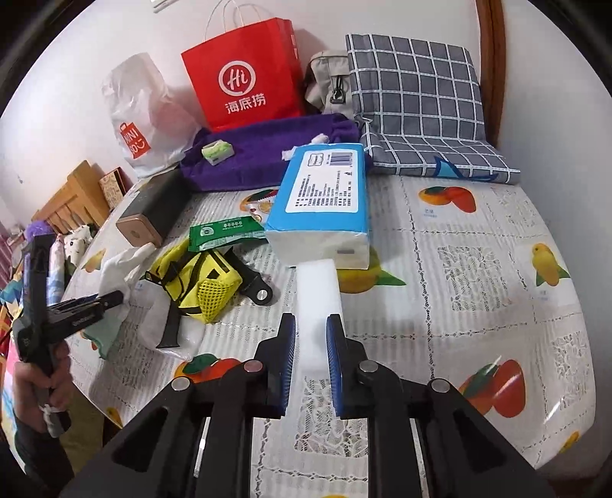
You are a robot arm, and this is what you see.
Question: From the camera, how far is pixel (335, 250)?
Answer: Maybe 20.7 cm.

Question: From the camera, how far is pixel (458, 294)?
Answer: Maybe 18.8 cm.

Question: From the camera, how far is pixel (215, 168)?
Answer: Maybe 41.5 cm.

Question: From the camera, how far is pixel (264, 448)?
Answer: Maybe 13.7 cm.

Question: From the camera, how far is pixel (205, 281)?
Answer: Maybe 20.7 cm.

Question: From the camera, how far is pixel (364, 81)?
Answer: Maybe 31.3 cm.

